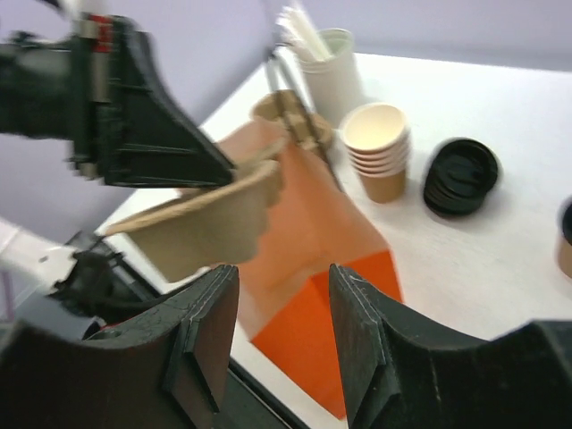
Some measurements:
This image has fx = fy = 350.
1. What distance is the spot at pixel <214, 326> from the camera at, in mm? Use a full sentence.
The camera is separated from the spot at pixel <214, 326> by 108 mm.
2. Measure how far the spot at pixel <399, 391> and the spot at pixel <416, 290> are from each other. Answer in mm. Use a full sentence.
A straight line from the spot at pixel <399, 391> to the spot at pixel <416, 290> would be 435 mm long.
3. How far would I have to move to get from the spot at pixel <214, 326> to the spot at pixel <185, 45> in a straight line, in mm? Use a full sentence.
The real-world distance between the spot at pixel <214, 326> and the spot at pixel <185, 45> is approximately 872 mm.
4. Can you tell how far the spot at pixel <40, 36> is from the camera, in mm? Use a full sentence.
Looking through the camera, the spot at pixel <40, 36> is about 626 mm away.
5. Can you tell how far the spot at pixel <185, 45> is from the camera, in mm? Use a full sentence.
The estimated depth of the spot at pixel <185, 45> from the camera is 833 mm.
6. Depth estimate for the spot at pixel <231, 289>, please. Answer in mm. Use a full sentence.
From the lens, the spot at pixel <231, 289> is about 138 mm away.
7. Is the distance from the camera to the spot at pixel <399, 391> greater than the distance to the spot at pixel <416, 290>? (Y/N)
N
